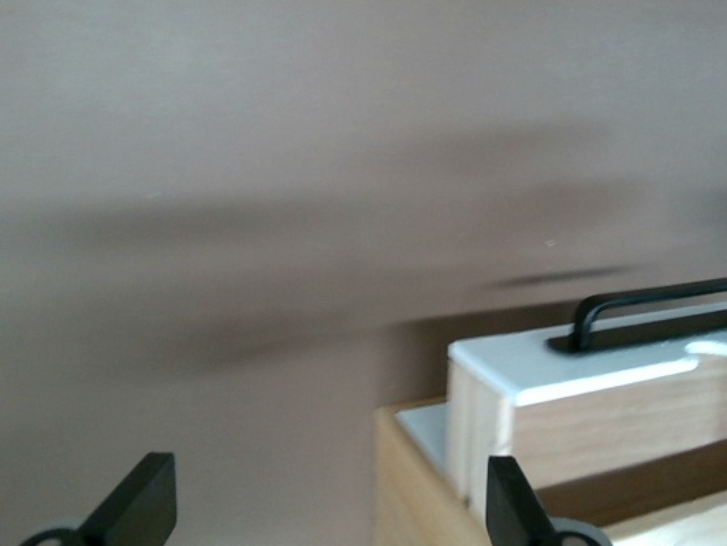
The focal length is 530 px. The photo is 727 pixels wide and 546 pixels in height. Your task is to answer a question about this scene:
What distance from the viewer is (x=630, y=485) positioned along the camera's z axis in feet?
1.524

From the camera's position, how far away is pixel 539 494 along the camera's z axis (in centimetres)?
42.8

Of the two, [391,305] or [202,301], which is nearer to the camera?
[202,301]

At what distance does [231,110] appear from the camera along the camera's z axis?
1.270 ft

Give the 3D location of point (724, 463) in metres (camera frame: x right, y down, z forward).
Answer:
(0.347, 0.183, 0.505)

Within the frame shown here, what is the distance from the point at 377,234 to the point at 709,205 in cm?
40.2

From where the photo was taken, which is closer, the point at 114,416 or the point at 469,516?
the point at 469,516

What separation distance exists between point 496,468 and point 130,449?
37.4 centimetres

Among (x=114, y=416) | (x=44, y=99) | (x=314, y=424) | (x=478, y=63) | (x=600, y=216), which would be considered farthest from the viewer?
(x=600, y=216)

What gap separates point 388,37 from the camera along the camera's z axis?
0.414 metres

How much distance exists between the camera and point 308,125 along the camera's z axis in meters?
0.410

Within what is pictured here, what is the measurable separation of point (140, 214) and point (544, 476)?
374 mm

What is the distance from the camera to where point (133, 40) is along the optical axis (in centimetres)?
35.4

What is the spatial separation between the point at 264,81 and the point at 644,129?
38.2 cm

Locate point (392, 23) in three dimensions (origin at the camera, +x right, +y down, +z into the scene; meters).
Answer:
(0.023, -0.196, 0.412)

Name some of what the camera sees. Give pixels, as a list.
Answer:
- handle (663, 312)

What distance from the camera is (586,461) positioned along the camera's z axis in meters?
0.439

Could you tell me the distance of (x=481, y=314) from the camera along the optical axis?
20.26 inches
